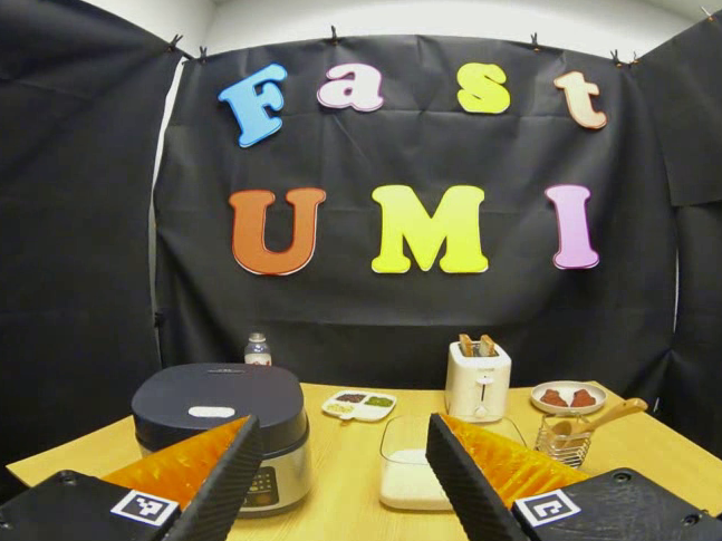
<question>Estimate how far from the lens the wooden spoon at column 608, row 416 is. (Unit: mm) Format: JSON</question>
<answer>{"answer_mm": 340}</answer>
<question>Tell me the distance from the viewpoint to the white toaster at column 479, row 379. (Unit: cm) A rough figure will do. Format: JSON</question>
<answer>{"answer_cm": 62}</answer>
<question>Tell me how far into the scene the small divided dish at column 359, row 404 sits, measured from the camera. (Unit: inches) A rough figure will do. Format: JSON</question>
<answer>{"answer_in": 29}</answer>
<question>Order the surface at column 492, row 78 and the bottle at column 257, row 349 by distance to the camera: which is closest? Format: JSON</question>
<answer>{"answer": "bottle at column 257, row 349"}</answer>
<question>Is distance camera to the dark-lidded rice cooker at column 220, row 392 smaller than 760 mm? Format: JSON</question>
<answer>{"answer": true}</answer>
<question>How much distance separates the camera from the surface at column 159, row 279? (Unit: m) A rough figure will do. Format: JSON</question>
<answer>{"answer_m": 1.05}</answer>
